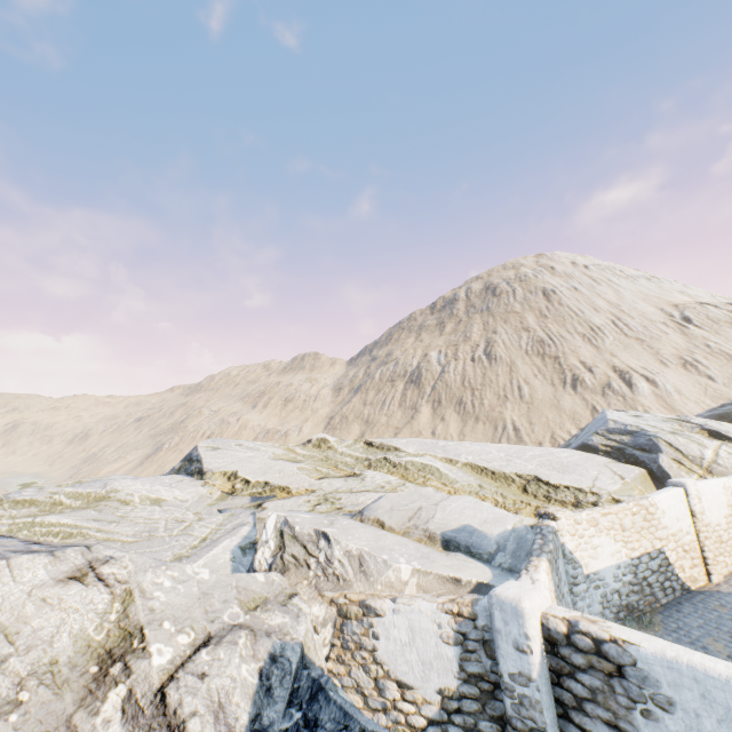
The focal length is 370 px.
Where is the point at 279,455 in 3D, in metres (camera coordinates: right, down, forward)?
(-3.89, 4.04, 16.47)

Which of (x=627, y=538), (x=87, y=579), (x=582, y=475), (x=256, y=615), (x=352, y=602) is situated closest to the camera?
(x=87, y=579)

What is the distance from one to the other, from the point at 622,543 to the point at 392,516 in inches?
282

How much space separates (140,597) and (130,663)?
851 mm

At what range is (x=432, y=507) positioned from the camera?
10430mm

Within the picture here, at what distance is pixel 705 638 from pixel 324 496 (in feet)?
36.1

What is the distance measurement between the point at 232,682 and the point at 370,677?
2.69 m

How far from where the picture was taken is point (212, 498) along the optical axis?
13336 millimetres

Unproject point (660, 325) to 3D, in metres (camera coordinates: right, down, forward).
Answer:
(46.72, -6.44, 58.06)

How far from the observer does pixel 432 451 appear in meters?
17.4

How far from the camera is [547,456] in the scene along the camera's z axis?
58.9 ft

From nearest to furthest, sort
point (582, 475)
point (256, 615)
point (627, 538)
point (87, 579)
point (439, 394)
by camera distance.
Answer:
point (87, 579) → point (256, 615) → point (627, 538) → point (582, 475) → point (439, 394)

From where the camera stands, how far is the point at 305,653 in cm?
578

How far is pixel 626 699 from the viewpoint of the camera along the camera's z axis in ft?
14.3

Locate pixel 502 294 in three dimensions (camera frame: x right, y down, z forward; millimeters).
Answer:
(29525, -15442, 79062)

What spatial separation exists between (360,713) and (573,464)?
16068 millimetres

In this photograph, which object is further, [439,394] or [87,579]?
[439,394]

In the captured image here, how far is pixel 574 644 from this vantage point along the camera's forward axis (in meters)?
4.83

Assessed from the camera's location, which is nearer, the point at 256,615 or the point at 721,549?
the point at 256,615

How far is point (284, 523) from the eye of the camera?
308 inches

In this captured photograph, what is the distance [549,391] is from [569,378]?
363 centimetres

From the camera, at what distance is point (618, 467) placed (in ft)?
57.2

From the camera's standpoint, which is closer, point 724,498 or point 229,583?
point 229,583
